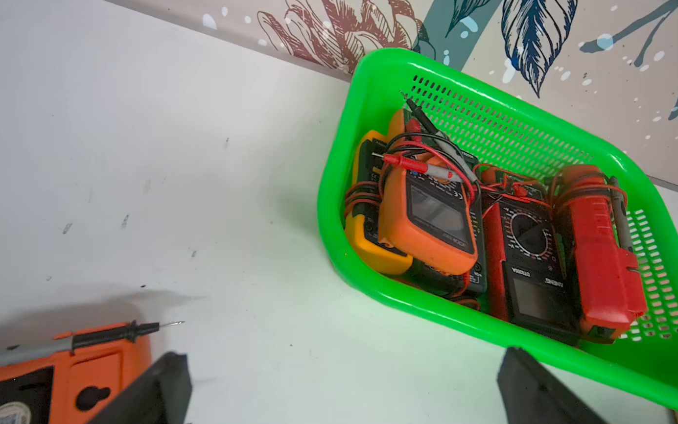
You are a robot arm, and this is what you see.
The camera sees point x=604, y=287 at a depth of 12.1 inches.
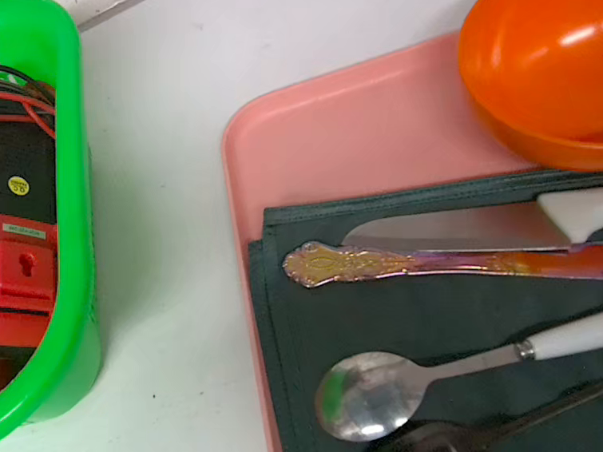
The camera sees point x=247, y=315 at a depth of 11.7 inches.
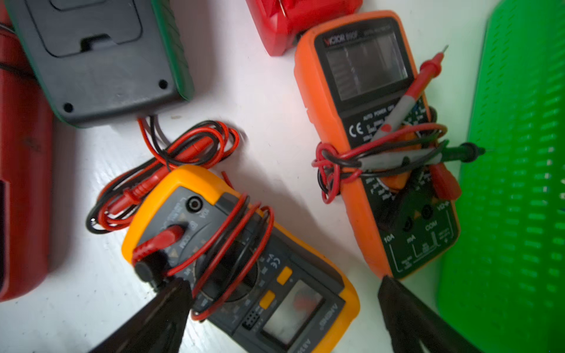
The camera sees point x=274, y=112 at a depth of 6.5 inches.
